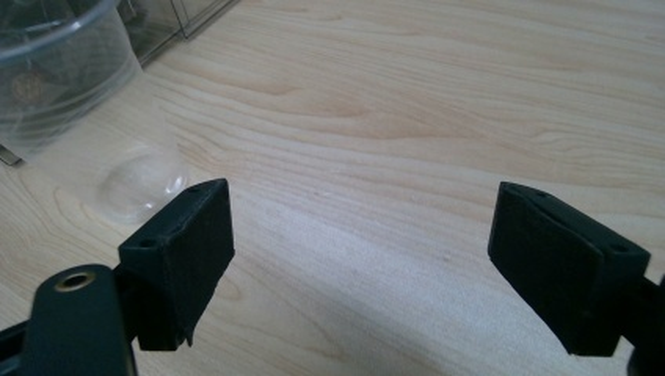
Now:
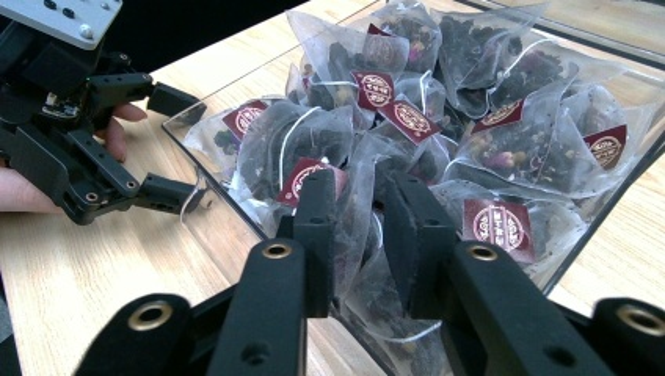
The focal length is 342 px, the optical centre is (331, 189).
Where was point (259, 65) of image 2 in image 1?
out of view
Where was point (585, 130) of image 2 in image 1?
out of view
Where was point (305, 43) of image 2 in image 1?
out of view
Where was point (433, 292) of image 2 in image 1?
on the gripper
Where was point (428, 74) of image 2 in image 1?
out of view
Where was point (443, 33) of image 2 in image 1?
out of view
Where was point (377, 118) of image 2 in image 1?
out of view
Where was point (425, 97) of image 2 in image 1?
out of view
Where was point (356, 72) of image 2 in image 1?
out of view
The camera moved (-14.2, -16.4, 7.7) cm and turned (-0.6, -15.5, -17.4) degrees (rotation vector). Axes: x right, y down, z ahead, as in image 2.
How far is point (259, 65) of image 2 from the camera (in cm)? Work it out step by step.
Same point in image 1: out of view, so can't triangulate
Depth ~ 33.2 cm
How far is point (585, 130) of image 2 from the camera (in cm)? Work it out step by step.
Same point in image 1: out of view, so can't triangulate
Depth ~ 12.9 cm
